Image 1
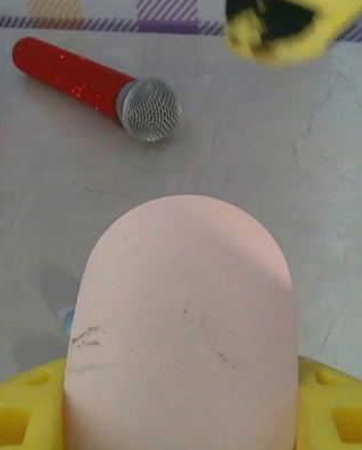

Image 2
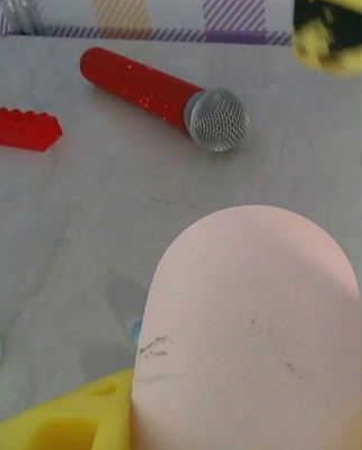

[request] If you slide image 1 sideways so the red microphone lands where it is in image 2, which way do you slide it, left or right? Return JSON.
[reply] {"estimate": "right"}
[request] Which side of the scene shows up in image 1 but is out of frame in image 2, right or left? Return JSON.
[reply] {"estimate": "right"}
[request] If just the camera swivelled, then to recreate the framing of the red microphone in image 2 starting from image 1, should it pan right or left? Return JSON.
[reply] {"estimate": "left"}
